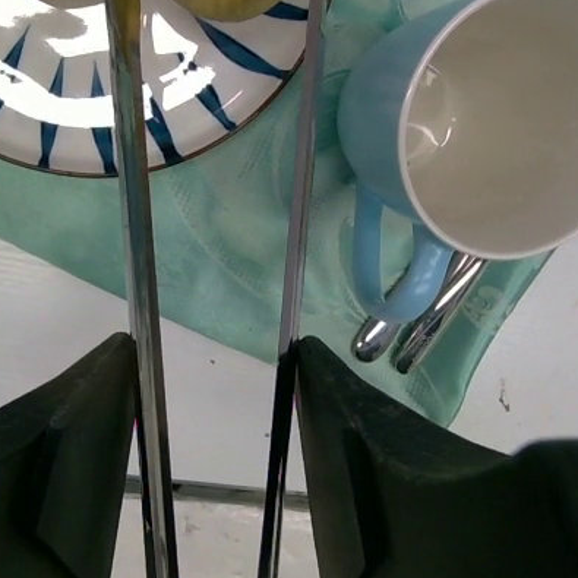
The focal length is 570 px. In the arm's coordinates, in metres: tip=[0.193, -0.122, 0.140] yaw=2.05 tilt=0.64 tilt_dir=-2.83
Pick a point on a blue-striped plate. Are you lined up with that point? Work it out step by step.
Blue-striped plate: pixel (6, 69)
Where the gripper would land if it went straight down: (194, 248)
Error right in the image ~ -0.076 m
Error up in the image ~ 0.079 m
Image right, in the arm's axes = (cos(yaw), sin(yaw)) = (cos(2.05), sin(2.05)) = (-0.461, 0.887)
Image up, in the arm's axes = (-sin(yaw), cos(yaw)) = (-0.887, -0.461)
Move = error right * image right + error up * image up = -0.076 * (-0.461, 0.887) + 0.079 * (-0.887, -0.461) = (-0.035, -0.104) m
Goal = tip + move = (0.193, -0.122) + (-0.035, -0.104) = (0.158, -0.226) m
Distance to move = sqrt((-0.035)**2 + (-0.104)**2) = 0.110 m
Lined up (within 0.02 m)? 0.110 >= 0.02, so no
